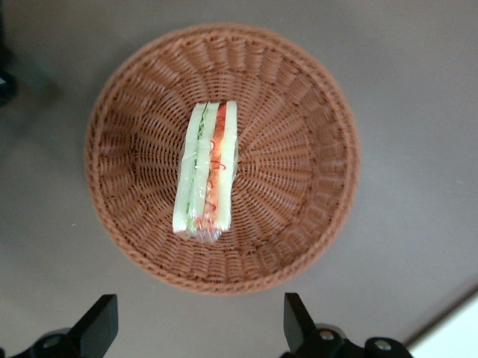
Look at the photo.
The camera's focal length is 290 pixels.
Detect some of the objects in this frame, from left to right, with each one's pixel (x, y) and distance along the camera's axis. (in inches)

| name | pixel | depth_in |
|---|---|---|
| wrapped sandwich | [202, 212] | 9.8 |
| brown wicker basket | [295, 184] | 14.0 |

